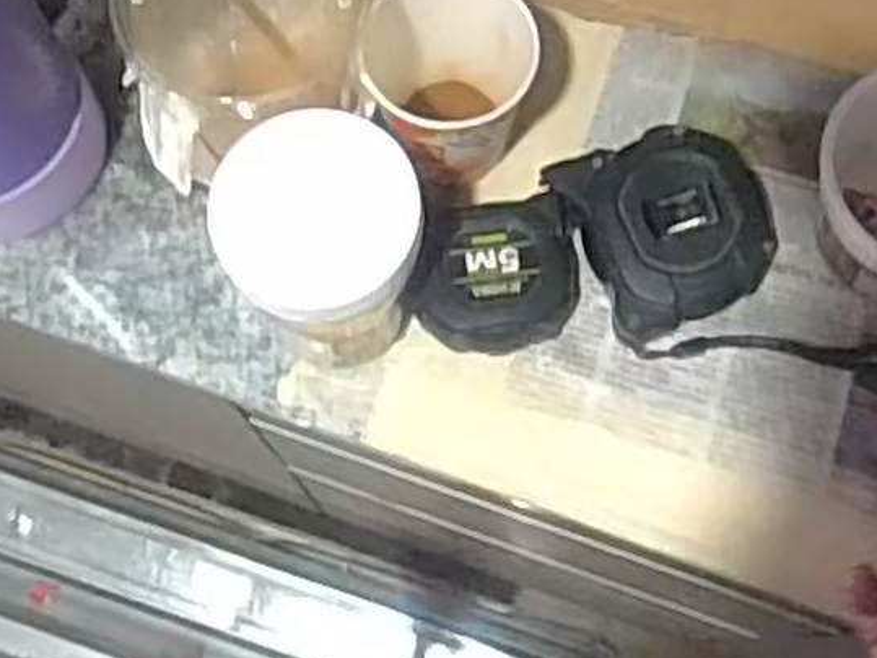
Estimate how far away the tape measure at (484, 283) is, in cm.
51.5
